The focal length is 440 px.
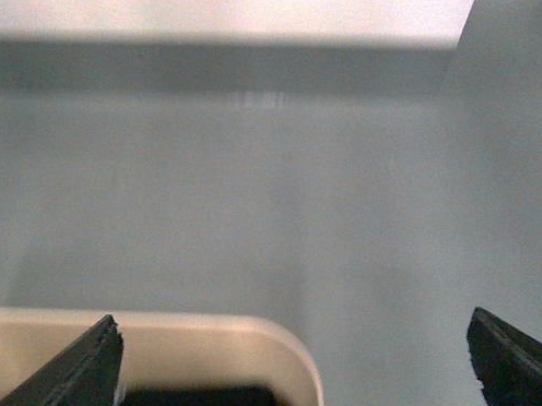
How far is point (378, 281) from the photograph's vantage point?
1.903 feet

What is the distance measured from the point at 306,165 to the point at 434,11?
0.298m

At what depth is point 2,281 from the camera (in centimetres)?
55.9

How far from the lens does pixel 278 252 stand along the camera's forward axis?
0.599m

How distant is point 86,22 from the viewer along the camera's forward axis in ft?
2.260

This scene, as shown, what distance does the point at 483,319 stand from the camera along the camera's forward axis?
9.6 cm

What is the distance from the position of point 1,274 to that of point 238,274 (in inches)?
12.69

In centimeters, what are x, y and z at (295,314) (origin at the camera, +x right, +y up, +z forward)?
(3.1, -14.2, 54.6)

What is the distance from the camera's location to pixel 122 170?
2.208 feet

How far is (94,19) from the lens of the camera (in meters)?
0.684

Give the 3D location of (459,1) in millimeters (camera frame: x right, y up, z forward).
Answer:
(277, 296, 667)

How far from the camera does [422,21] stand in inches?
27.19

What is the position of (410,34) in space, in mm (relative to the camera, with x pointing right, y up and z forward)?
(219, 265, 709)

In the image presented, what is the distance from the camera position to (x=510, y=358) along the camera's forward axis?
85 millimetres

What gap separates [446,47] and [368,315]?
460 mm

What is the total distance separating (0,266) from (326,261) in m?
0.446

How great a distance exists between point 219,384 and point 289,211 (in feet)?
1.008
